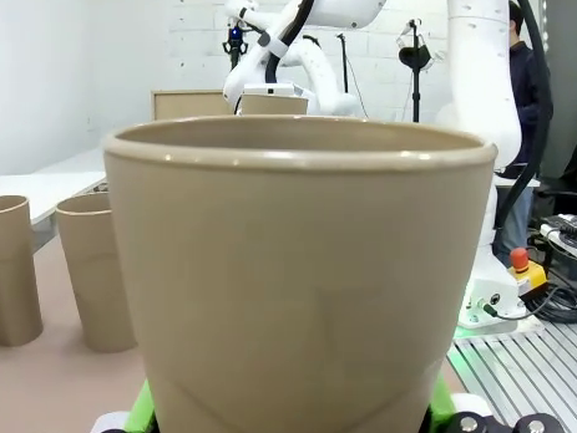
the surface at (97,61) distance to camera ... 119.5 inches
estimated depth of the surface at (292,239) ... 2.4 inches
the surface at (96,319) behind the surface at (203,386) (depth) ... 14.0 inches
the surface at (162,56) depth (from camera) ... 122.2 inches
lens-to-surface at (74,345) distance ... 17.8 inches
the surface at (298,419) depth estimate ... 2.9 inches
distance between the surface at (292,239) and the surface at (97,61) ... 137.5 inches
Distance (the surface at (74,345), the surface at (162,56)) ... 119.8 inches
